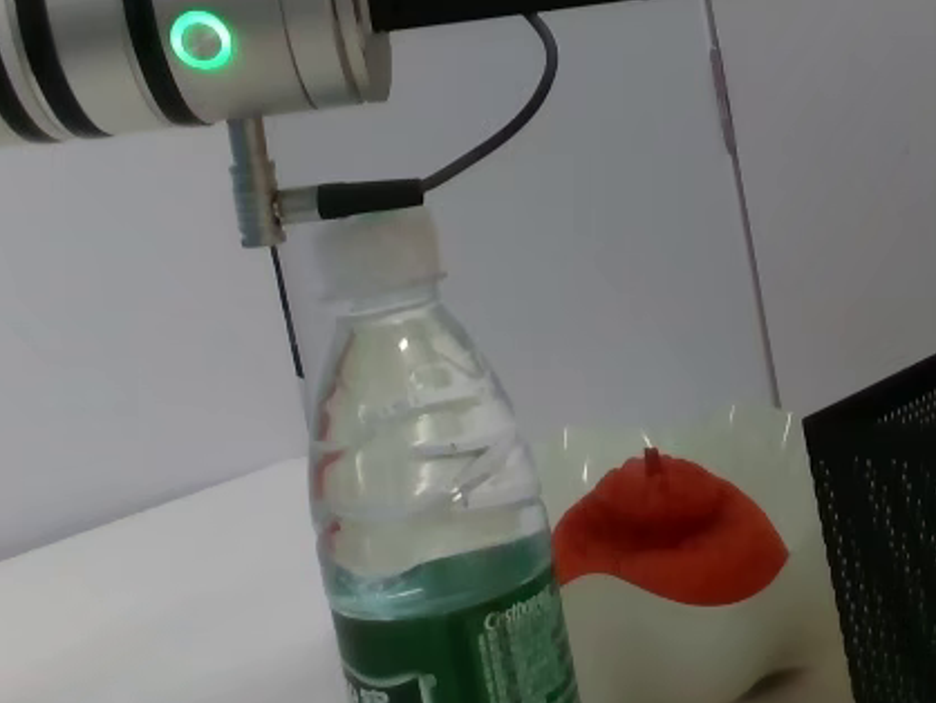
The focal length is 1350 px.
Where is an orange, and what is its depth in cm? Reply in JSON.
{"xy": [670, 542], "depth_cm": 45.1}
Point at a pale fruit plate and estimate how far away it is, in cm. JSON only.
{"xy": [715, 677], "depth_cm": 40.6}
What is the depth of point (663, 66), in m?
0.633
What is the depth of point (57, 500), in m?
0.830
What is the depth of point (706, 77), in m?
0.615
